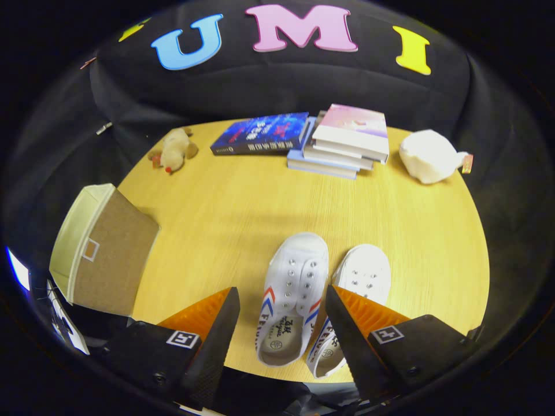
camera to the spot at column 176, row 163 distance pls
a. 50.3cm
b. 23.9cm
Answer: a
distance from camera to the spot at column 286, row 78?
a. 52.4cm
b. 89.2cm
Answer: a
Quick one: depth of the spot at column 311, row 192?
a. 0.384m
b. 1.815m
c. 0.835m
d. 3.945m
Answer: a
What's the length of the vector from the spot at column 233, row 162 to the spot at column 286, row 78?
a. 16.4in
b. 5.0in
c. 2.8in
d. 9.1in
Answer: a
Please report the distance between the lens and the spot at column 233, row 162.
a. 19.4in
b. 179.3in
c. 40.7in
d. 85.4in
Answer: a
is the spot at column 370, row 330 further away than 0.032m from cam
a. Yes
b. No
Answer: a
